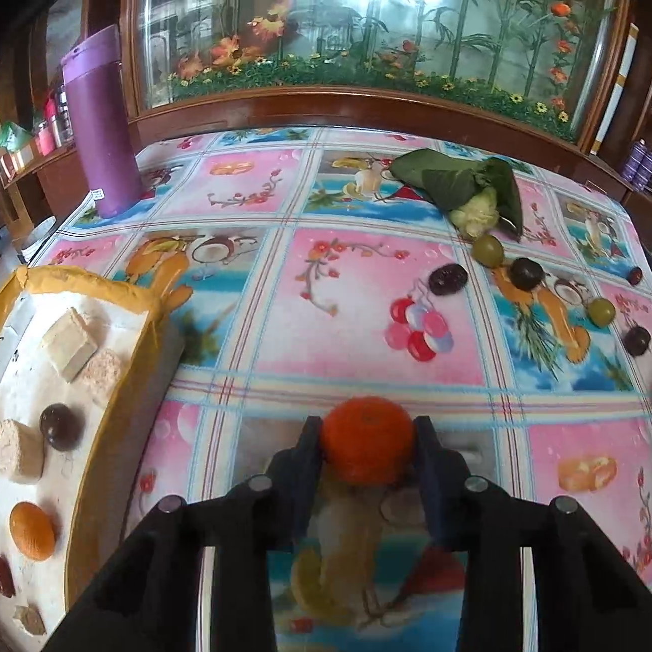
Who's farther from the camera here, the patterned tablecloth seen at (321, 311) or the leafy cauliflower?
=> the leafy cauliflower
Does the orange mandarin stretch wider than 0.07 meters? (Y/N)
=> N
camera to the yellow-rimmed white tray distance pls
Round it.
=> approximately 0.12 meters
